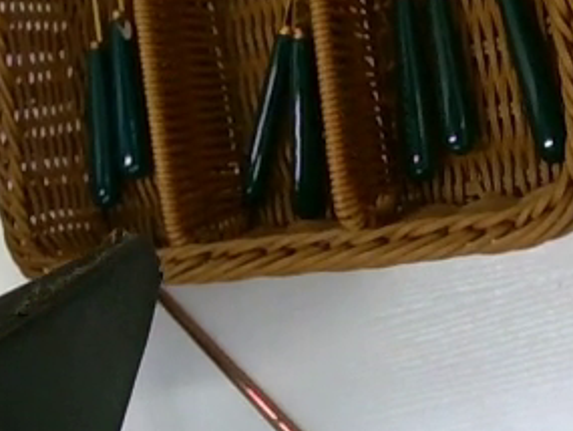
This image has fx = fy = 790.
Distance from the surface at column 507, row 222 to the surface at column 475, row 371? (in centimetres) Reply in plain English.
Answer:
About 10.1 cm, straight-line.
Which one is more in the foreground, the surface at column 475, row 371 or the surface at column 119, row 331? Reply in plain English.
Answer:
the surface at column 119, row 331
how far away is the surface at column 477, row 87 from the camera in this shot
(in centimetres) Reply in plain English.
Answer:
About 33.2 cm from the camera.
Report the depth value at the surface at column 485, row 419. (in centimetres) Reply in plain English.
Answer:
I'd estimate 35.7 cm.
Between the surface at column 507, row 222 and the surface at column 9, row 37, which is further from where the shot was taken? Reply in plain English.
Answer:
Probably the surface at column 9, row 37.
